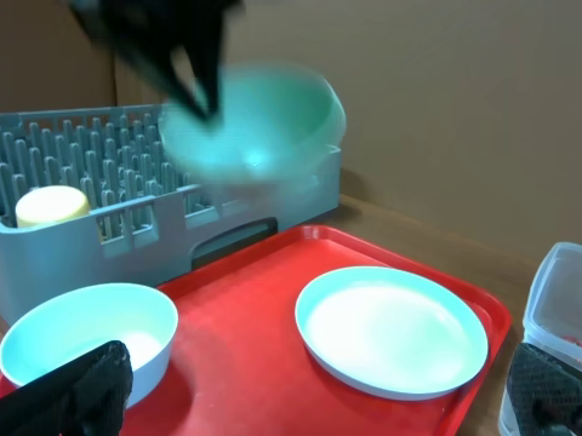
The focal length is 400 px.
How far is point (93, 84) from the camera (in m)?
0.911
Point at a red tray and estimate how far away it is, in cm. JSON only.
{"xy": [246, 385], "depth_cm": 31.8}
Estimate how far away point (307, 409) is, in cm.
30.2
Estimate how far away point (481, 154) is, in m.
0.581
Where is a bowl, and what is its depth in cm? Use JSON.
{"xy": [125, 313], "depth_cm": 34.4}
